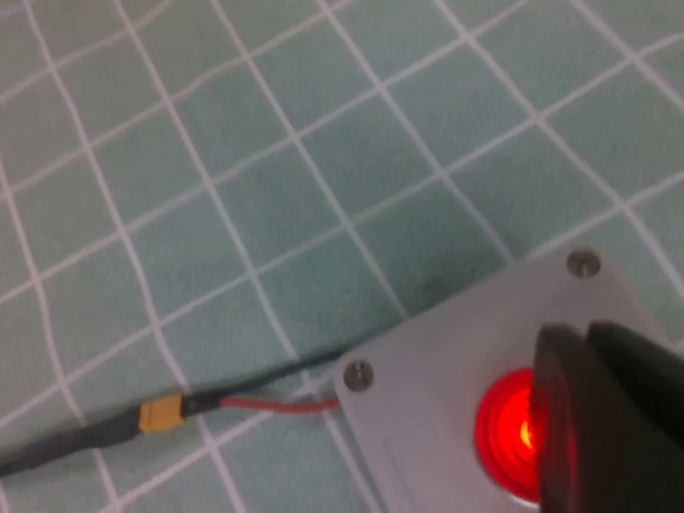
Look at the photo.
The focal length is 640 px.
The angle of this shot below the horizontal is 65°.
